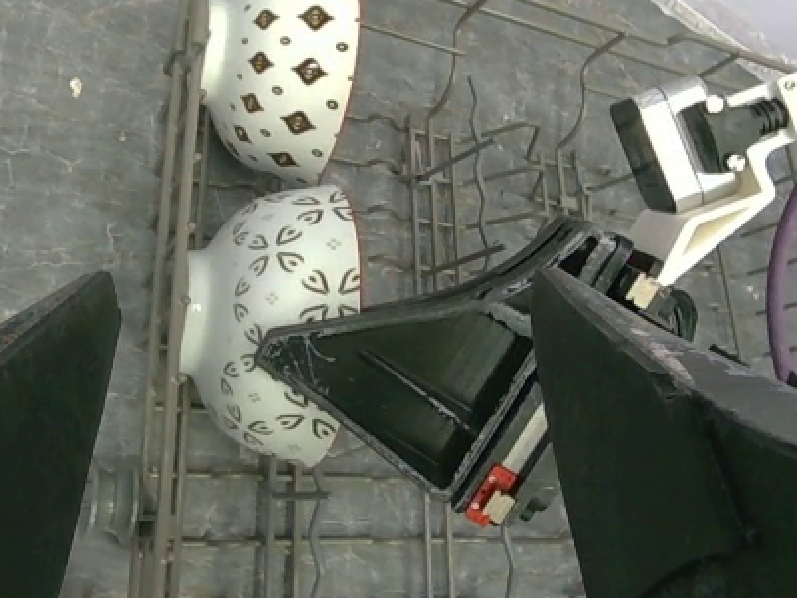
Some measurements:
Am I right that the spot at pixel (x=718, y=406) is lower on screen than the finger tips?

Yes.

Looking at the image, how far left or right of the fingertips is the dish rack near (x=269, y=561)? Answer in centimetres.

About 2.6 cm left, I think.

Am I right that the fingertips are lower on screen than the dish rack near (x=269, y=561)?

No.

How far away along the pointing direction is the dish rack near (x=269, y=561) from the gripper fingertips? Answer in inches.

Estimated 0.5 in.

